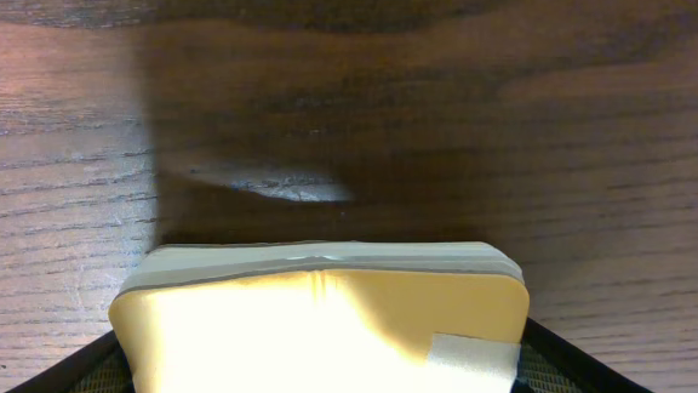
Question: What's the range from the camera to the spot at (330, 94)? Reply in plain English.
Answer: The spot at (330, 94) appears at a camera distance of 72 mm.

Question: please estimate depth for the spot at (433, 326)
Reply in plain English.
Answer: The photo places the spot at (433, 326) at a depth of 70 mm.

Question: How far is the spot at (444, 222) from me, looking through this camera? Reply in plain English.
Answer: The scene depth at the spot at (444, 222) is 84 mm.

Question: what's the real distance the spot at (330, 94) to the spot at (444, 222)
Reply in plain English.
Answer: From the spot at (330, 94) to the spot at (444, 222) it is 36 mm.

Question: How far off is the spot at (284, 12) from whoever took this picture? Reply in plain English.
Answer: The camera is separated from the spot at (284, 12) by 66 mm.

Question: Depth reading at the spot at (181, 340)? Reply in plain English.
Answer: From the lens, the spot at (181, 340) is about 69 mm away.

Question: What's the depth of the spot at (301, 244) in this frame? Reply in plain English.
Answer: The camera is separated from the spot at (301, 244) by 83 mm.

